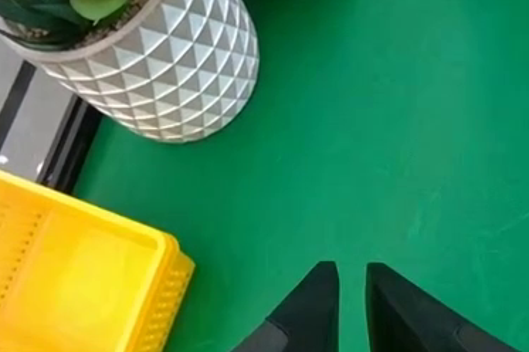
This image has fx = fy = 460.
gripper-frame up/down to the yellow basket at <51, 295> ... Down: 120 mm.
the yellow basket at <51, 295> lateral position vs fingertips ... Left: 201 mm.
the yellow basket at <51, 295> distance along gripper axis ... 197 mm.
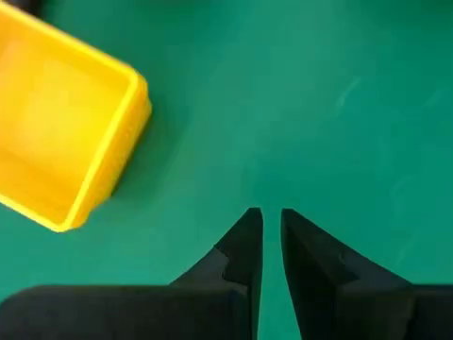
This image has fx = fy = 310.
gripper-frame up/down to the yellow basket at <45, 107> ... Up: 21 mm.
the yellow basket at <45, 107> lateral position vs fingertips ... Left: 173 mm.
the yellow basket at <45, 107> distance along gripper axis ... 156 mm.
